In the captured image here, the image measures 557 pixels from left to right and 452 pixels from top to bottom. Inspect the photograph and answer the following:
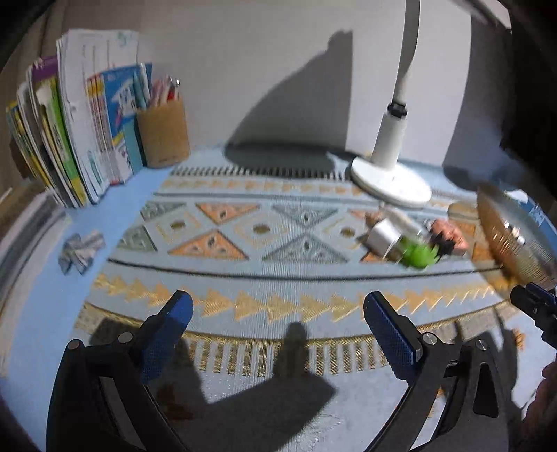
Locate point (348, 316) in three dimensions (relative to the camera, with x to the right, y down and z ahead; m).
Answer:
(0.061, 0.071, 0.162)

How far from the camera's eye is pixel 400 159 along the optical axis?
40.2 cm

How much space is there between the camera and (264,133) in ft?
1.286

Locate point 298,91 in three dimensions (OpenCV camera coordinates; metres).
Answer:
(0.041, -0.258, 0.331)

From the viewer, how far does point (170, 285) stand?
17.4 cm

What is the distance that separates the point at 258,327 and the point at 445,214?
0.354 meters

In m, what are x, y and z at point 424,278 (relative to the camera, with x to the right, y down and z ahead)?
(0.164, 0.052, 0.191)

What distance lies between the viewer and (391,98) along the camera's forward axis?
1.034ft

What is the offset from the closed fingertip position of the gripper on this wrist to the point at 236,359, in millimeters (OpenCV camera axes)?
(-29, 57, 2)

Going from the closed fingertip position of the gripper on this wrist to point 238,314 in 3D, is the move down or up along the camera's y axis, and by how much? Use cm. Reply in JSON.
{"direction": "down", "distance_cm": 3.2}

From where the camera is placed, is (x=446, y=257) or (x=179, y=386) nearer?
(x=179, y=386)

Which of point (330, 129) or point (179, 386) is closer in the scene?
point (179, 386)

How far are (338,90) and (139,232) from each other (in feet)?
1.309

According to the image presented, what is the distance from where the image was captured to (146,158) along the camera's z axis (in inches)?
13.23

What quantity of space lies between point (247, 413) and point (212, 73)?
1.545 feet

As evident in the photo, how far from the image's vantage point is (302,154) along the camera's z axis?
39.1 cm

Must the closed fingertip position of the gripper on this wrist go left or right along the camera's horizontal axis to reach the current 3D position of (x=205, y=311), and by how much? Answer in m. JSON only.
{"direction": "left", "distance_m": 0.057}

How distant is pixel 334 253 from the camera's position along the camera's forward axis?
214mm

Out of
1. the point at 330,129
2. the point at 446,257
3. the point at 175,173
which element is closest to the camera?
the point at 446,257

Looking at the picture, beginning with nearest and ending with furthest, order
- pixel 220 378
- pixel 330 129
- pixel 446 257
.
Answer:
pixel 220 378 → pixel 446 257 → pixel 330 129

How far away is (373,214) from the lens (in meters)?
0.270

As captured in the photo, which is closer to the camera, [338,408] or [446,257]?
[338,408]

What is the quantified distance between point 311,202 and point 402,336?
227mm

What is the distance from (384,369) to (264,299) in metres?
0.116

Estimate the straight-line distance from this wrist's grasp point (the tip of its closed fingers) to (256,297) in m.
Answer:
0.050

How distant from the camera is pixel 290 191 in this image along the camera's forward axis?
0.297 metres

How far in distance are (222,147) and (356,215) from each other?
29.7cm
